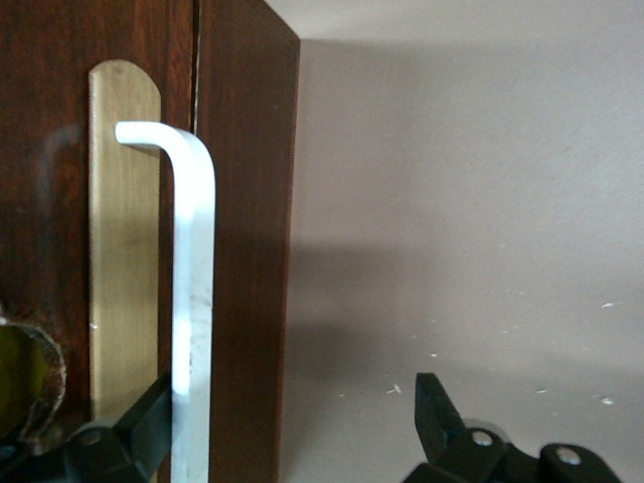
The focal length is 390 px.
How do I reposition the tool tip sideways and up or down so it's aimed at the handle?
left: 0.034 metres / up: 0.095 metres
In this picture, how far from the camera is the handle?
0.126 metres
